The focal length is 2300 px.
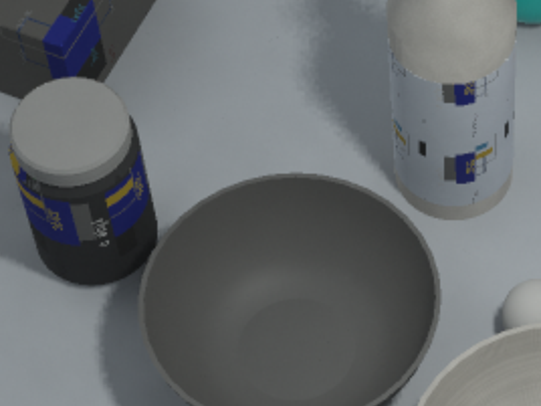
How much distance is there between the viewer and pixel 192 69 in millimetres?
1397

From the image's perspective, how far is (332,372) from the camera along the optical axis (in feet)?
4.159

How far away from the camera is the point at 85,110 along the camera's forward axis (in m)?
1.243

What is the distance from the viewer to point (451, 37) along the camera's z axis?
1190 mm
